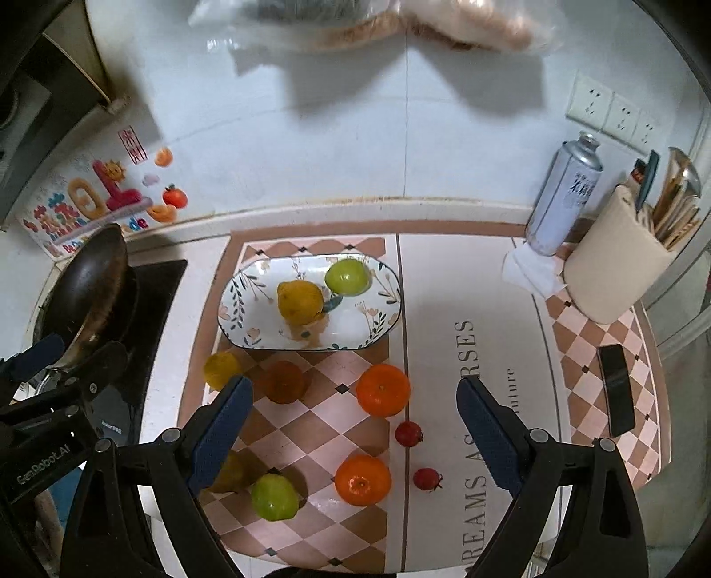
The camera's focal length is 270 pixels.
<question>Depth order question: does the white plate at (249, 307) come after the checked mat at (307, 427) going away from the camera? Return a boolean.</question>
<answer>True</answer>
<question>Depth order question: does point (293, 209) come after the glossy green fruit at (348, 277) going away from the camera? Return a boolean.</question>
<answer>True</answer>
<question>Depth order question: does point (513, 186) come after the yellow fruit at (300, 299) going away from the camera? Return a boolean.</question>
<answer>True</answer>
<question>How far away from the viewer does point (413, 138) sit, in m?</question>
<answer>Its depth is about 0.36 metres.</answer>
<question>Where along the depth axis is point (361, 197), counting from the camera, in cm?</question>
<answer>It's about 47 centimetres away.</answer>
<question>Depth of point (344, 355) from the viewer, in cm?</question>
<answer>Estimated at 37 centimetres.</answer>
